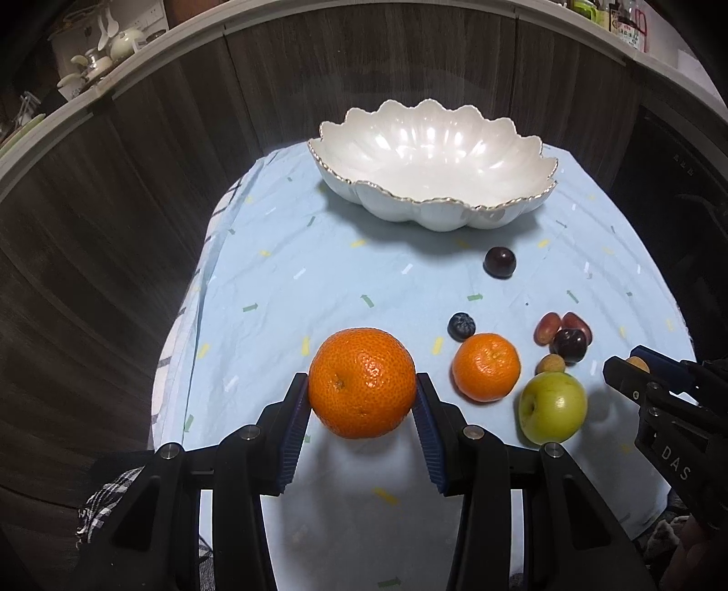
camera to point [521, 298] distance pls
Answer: 21.2 cm
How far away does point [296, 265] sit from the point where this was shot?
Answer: 25.2 cm
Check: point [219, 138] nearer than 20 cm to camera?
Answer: no
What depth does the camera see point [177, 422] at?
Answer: 17.4 cm
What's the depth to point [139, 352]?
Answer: 56.6 cm
